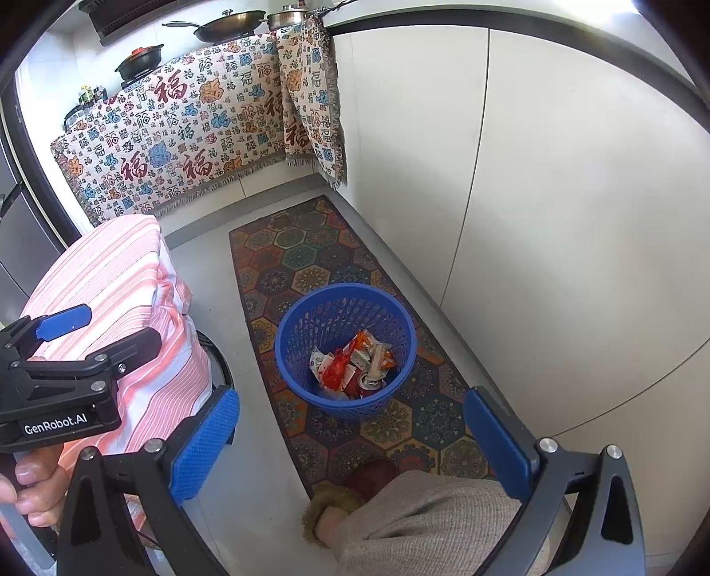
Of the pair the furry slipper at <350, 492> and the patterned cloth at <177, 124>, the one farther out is the patterned cloth.
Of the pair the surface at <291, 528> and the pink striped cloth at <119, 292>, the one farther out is the surface at <291, 528>.
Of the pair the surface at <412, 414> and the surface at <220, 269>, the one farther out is the surface at <220, 269>.
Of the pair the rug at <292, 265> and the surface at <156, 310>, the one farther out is the rug at <292, 265>.
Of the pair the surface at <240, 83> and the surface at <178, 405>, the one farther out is the surface at <240, 83>.
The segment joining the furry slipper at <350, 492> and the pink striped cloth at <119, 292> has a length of 51.2 cm.
